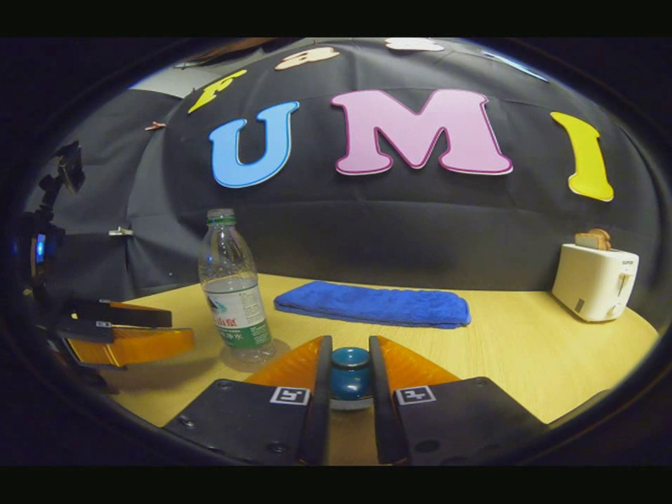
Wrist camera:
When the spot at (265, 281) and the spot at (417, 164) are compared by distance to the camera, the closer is the spot at (417, 164).
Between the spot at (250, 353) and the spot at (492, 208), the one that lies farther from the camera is the spot at (492, 208).
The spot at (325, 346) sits 12.0 centimeters from the camera.
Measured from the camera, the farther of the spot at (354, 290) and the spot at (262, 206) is the spot at (262, 206).
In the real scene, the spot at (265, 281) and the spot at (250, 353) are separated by 39.9 centimeters, point to point.
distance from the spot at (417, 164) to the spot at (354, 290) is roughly 33.2 centimeters
